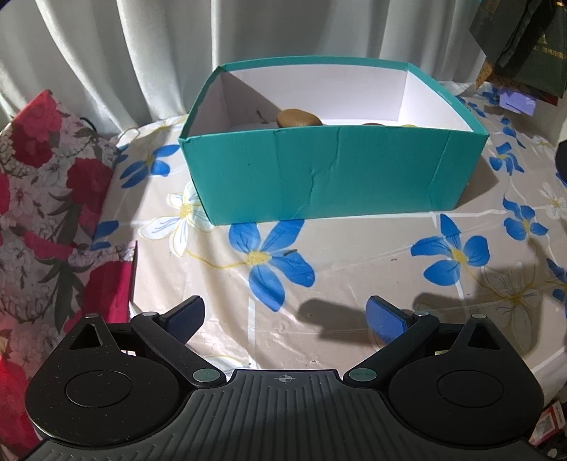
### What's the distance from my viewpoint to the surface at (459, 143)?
19.3 centimeters

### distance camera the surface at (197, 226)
26.8 centimeters

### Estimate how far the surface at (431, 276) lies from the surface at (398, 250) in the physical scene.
4.2 centimeters

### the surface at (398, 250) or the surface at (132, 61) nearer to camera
the surface at (398, 250)

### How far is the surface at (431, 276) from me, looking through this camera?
22.4 centimeters

